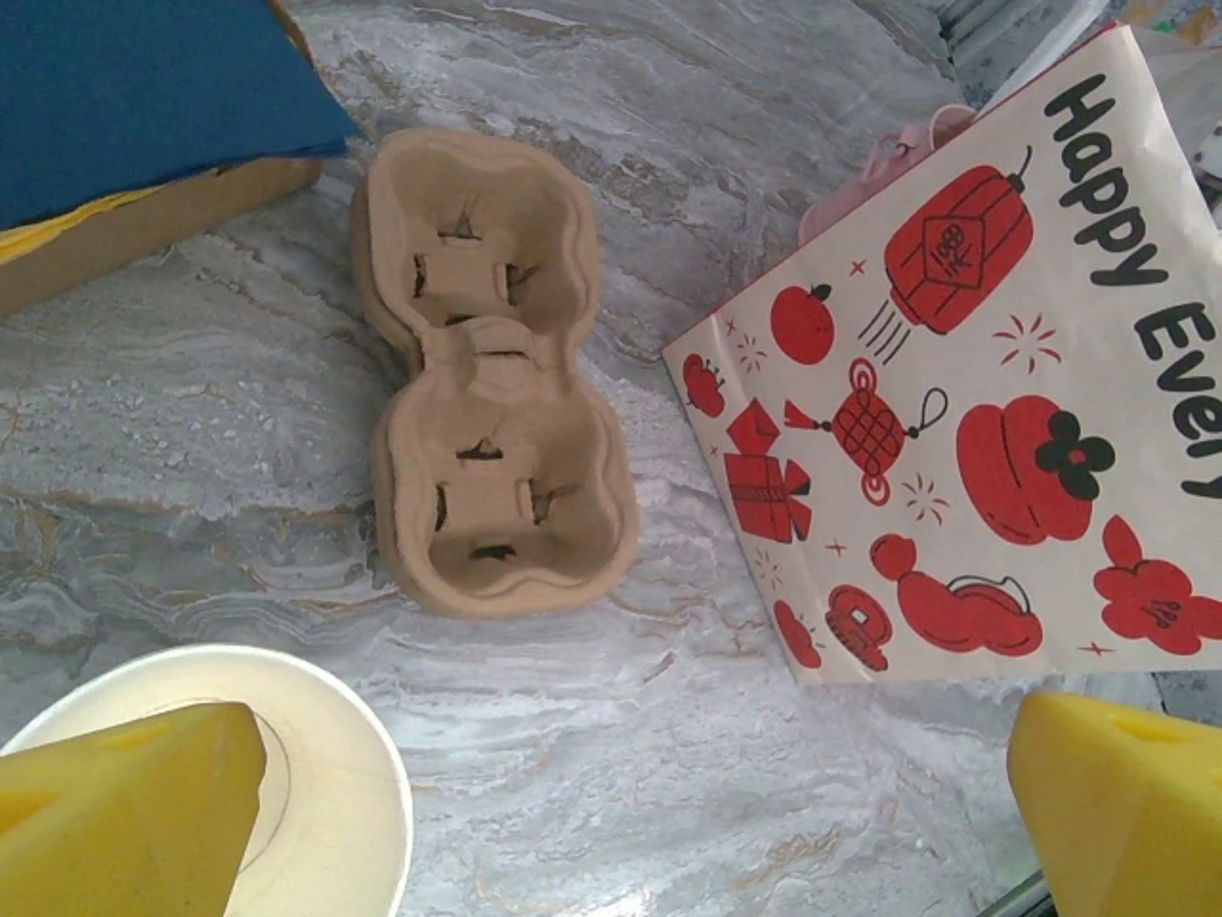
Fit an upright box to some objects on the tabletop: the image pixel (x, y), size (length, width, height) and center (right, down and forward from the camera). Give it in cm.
- brown cardboard cup carrier: [505, 488]; [20.8, 10.6, 6.4]; [-6.1, -3.4, 34.1] cm

